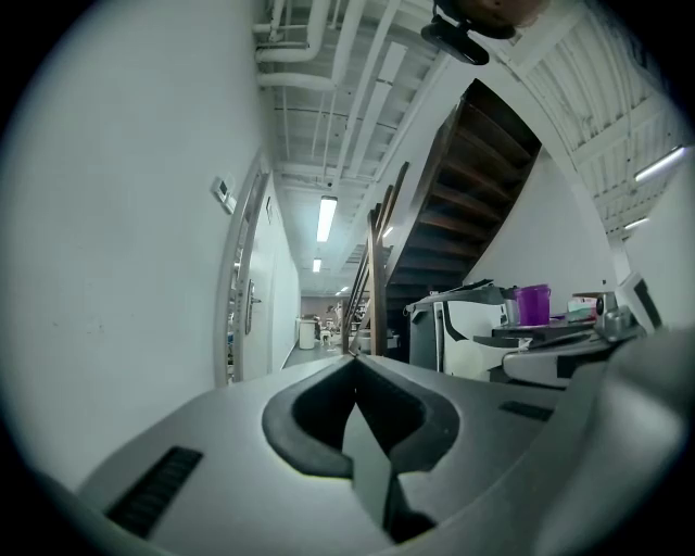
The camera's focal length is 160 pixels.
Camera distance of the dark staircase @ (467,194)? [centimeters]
approx. 138.1 centimeters
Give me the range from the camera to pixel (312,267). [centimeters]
approx. 374.1 centimeters
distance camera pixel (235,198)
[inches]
approx. 30.2 inches
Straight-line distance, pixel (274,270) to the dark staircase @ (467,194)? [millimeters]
approx. 2247 millimeters
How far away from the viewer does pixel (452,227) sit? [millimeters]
approx. 1524 millimeters
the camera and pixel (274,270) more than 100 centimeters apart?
yes
